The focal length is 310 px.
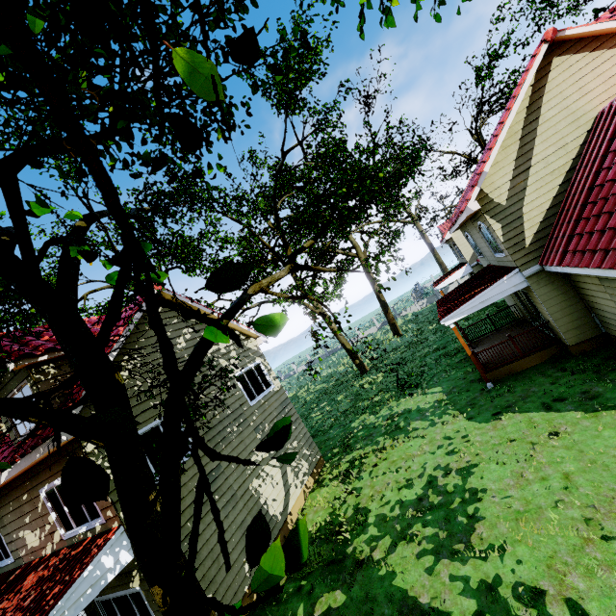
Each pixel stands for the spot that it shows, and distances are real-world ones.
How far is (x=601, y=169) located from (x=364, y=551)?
1166 cm

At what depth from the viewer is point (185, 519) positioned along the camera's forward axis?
7.89 metres

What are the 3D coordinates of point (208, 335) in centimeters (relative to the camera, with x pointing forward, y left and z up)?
(120, 39, -11)

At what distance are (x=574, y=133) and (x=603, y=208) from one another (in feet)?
13.3

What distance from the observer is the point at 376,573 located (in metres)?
6.95

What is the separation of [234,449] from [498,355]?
10483 millimetres

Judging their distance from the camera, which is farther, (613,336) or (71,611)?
(613,336)

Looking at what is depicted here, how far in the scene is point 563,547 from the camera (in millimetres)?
5336

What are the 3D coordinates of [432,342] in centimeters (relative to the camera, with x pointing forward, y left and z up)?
(2311, -935, -256)

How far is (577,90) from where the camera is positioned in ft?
31.7

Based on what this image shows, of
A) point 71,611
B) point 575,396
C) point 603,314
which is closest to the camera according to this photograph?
point 71,611

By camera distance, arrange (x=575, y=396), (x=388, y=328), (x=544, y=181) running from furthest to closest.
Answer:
1. (x=388, y=328)
2. (x=544, y=181)
3. (x=575, y=396)

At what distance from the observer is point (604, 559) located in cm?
484

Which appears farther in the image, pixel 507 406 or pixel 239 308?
pixel 507 406

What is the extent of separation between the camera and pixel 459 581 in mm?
5766

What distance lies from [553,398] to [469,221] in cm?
845

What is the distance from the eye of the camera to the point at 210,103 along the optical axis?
4.61 m

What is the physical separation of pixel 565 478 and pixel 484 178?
911cm

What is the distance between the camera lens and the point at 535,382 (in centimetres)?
1050

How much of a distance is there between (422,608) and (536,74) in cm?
1477

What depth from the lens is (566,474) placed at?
6.62 metres

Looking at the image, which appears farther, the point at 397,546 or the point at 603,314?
the point at 603,314

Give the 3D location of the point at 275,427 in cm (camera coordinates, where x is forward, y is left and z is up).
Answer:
(133, 14, -52)
